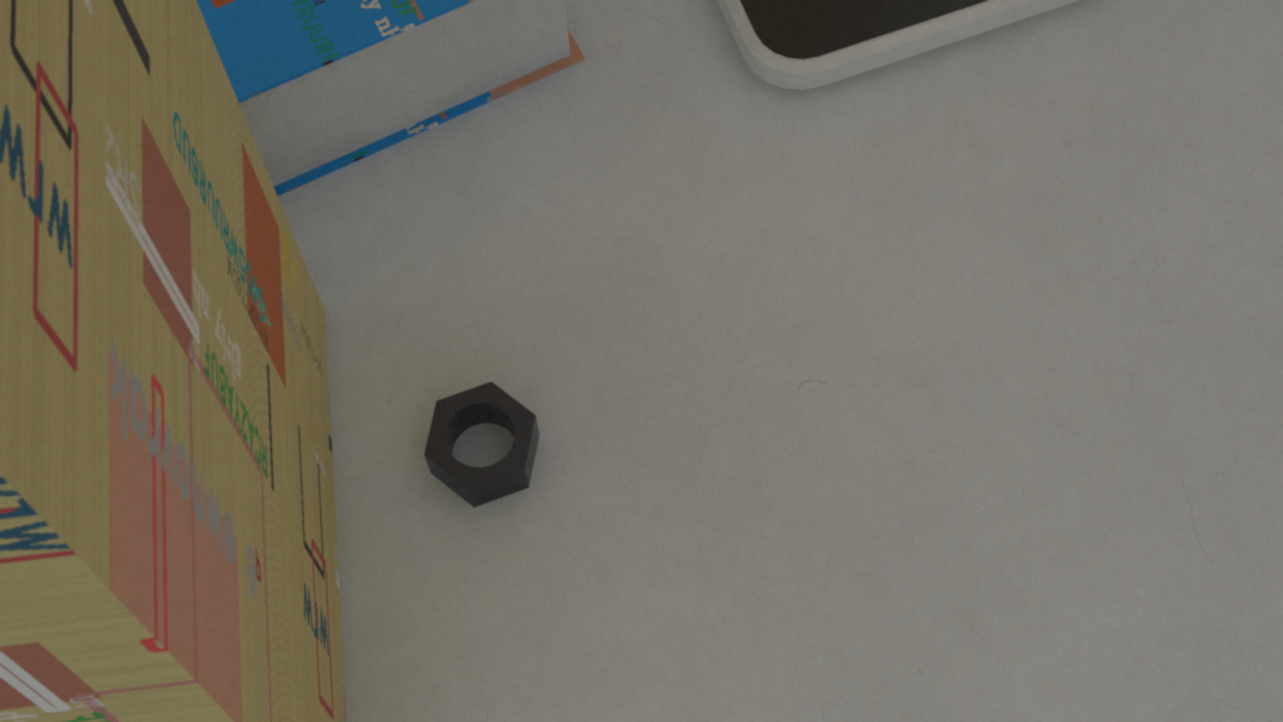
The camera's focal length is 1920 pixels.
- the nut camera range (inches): 12.1
